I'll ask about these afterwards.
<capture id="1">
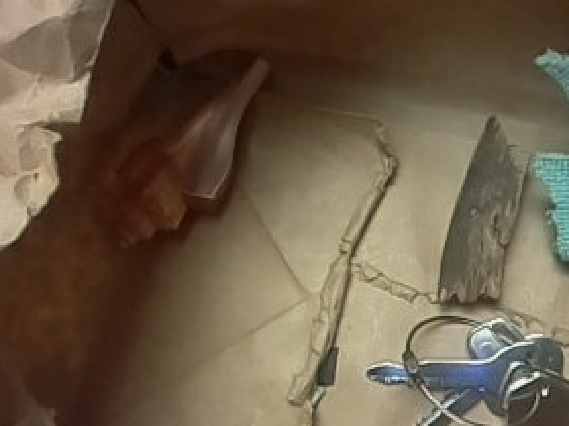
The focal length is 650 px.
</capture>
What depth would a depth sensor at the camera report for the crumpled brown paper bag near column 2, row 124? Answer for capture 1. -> 6.1 inches
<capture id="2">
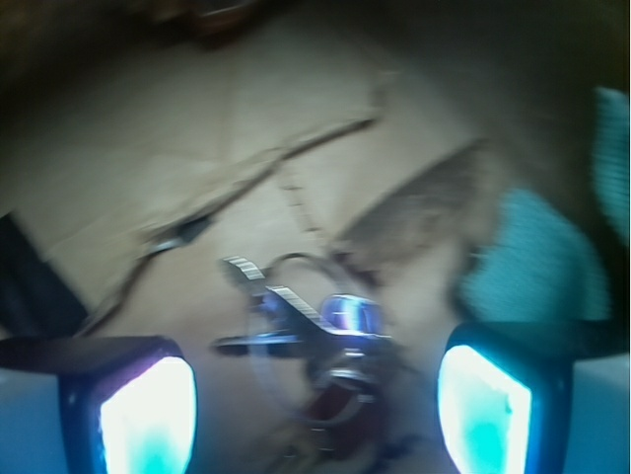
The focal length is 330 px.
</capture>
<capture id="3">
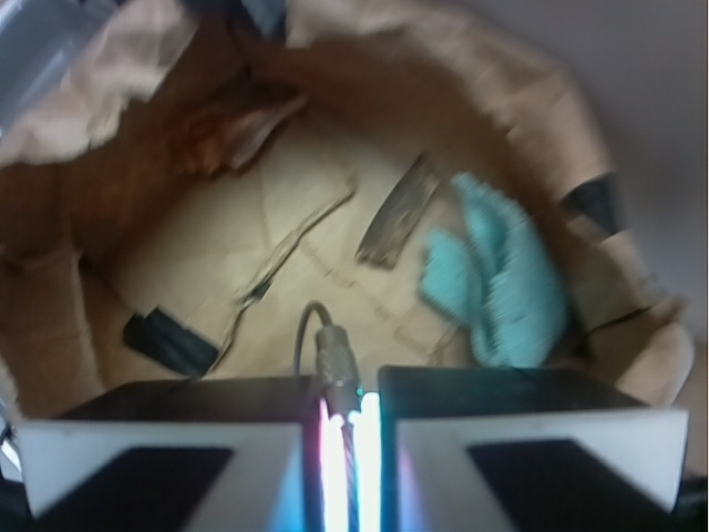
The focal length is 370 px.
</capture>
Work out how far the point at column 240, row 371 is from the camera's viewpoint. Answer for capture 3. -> 8.4 inches
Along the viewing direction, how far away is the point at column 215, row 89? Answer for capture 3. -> 8.0 inches
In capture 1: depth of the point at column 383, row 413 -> 8.8 inches
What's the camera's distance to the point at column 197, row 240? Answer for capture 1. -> 10.0 inches
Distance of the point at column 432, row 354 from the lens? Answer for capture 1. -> 8.9 inches
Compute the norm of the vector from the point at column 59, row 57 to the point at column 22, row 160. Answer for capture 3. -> 13.0 inches
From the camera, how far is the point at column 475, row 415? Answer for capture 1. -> 8.5 inches
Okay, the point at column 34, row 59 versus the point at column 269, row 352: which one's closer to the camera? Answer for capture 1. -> the point at column 34, row 59
